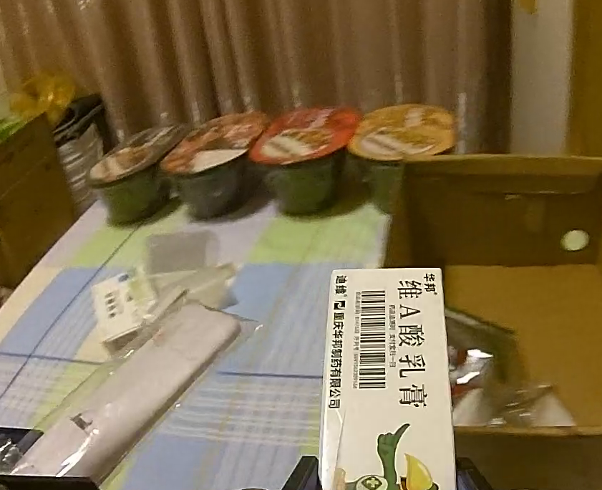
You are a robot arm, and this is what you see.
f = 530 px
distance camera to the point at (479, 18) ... 1381 millimetres.
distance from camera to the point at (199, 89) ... 1653 millimetres.
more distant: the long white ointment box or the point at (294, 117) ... The point at (294, 117).
